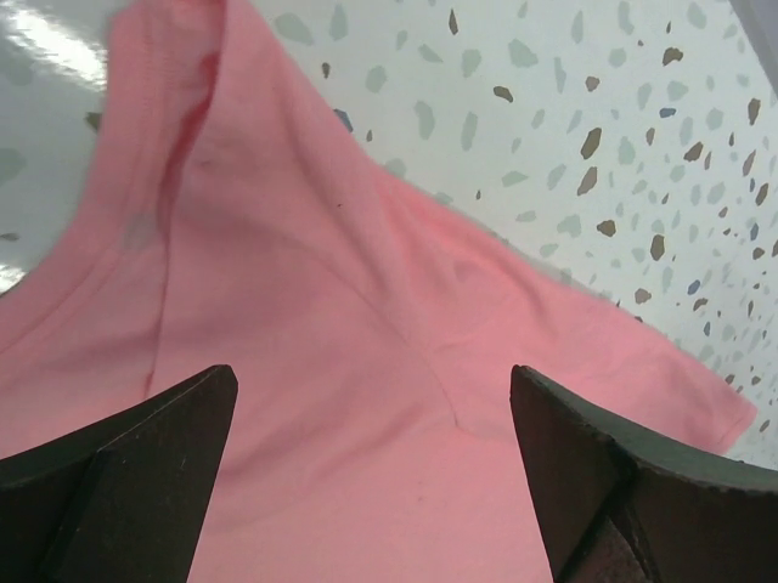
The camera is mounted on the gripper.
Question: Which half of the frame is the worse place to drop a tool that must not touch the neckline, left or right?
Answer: left

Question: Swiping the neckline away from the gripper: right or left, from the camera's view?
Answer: left

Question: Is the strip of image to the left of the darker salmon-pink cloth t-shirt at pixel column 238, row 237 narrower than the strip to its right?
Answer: yes

